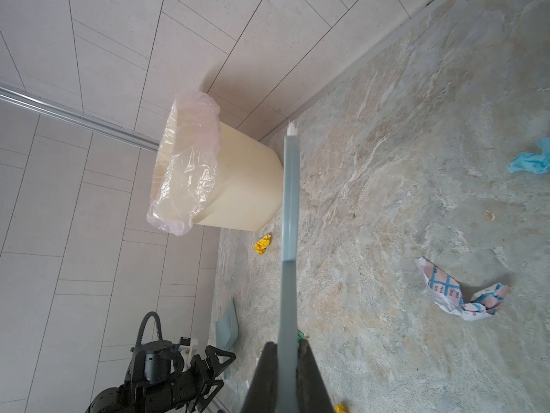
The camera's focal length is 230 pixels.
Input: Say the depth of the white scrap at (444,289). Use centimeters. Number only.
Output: 26.0
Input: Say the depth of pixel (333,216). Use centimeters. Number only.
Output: 43.3
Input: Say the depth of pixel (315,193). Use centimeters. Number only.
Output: 49.0
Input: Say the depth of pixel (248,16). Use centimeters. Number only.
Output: 44.0
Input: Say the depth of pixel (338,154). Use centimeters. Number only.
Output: 45.8
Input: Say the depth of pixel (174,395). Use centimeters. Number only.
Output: 46.2
